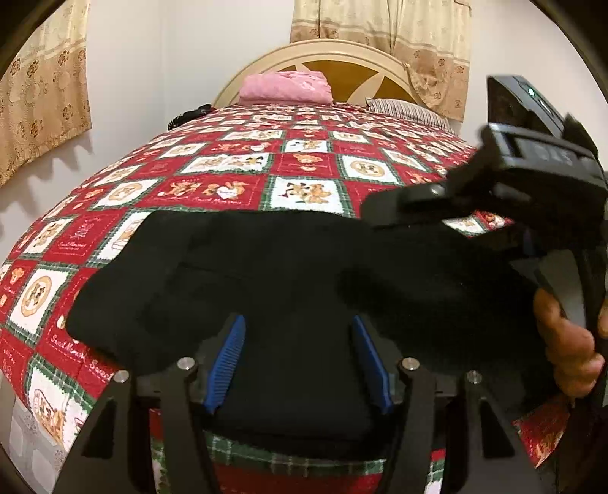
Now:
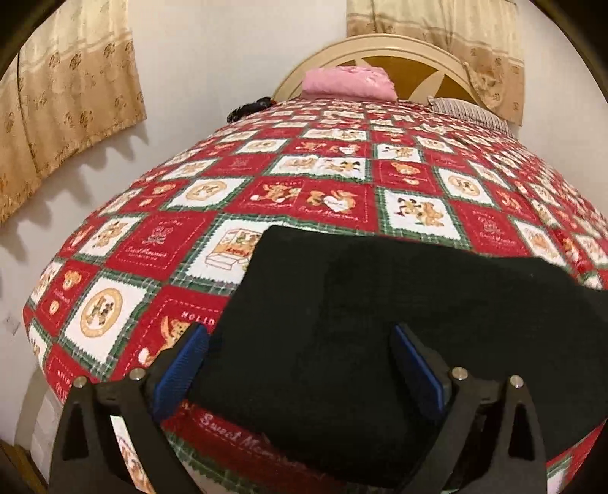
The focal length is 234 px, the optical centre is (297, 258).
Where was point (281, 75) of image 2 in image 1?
[223, 82]
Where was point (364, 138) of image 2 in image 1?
[278, 136]
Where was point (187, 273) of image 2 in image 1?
[98, 256]
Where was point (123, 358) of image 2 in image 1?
[47, 326]
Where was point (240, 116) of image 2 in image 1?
[181, 123]
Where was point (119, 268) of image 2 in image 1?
[51, 259]
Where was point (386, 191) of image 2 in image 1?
[278, 178]
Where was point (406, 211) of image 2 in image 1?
[291, 193]
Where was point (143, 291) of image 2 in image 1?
[66, 274]
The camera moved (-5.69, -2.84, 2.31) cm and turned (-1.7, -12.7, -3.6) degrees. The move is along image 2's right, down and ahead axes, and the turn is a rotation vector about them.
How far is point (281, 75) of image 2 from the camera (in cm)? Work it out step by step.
Match in image 1: (223, 82)
Lens distortion: too large to triangulate
Depth ≈ 133.2 cm
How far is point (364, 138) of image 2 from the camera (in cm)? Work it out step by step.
Match in image 1: (278, 136)
Lens distortion: too large to triangulate
Depth ≈ 40.1 cm
